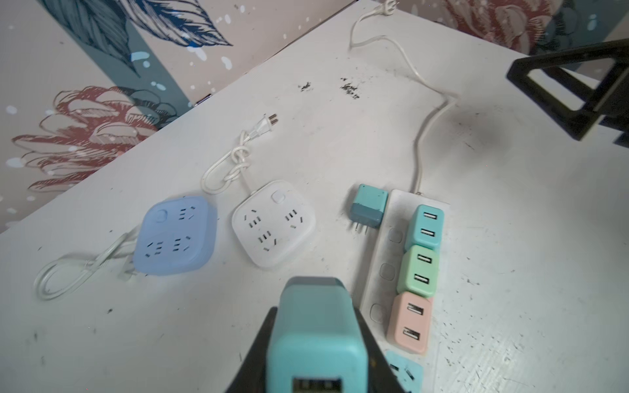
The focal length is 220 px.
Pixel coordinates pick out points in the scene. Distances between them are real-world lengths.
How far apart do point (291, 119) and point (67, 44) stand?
34.8 centimetres

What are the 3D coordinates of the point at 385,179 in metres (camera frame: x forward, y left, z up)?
(0.333, -0.109, 0.017)

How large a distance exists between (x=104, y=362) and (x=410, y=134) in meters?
0.509

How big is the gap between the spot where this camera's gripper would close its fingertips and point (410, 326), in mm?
130

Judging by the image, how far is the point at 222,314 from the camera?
0.895 feet

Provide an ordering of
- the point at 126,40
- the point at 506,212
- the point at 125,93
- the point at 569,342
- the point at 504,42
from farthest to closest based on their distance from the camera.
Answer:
the point at 504,42, the point at 125,93, the point at 126,40, the point at 506,212, the point at 569,342

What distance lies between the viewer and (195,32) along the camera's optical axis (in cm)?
42.8

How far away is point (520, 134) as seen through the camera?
13.51 inches

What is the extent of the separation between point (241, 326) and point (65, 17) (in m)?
0.473

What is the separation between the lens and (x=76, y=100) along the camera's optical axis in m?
0.368

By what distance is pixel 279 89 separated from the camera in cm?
46.3

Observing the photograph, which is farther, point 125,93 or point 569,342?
point 125,93

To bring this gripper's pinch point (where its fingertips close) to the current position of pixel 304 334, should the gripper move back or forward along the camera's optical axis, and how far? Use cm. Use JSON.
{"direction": "back", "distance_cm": 3.7}

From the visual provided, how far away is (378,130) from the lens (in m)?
0.379

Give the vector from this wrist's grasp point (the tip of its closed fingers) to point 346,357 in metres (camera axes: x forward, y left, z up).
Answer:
(-0.038, -0.009, 0.012)

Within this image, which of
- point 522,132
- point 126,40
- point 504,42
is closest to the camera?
point 522,132

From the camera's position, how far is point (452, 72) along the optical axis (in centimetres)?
42.4

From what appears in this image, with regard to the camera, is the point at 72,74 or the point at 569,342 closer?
the point at 569,342

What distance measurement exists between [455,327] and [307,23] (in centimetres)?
66.3

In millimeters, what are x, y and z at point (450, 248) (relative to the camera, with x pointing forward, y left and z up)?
(274, -171, -66)

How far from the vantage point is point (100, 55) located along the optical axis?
35.8cm

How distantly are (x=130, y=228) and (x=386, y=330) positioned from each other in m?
0.389

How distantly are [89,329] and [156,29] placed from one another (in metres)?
0.446

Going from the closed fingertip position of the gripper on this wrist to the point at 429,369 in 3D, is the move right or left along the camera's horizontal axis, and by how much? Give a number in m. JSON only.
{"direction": "right", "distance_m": 0.108}

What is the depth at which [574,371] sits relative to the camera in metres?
0.212

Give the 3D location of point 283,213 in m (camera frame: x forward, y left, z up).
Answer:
(0.293, 0.039, -0.027)

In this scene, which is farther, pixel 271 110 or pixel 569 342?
pixel 271 110
